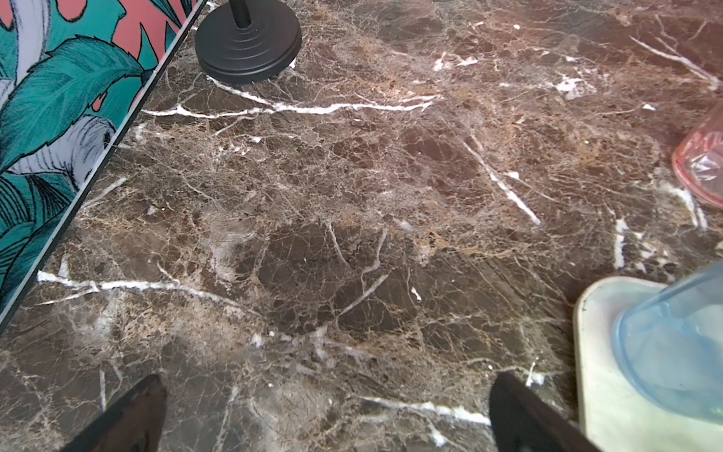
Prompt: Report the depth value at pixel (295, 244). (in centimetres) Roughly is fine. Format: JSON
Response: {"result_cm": 25}

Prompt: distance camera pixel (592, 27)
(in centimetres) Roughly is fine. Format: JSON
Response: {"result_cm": 35}

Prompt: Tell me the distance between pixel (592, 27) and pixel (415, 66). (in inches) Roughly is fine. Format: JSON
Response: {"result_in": 7}

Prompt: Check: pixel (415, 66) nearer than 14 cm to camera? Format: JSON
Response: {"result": false}

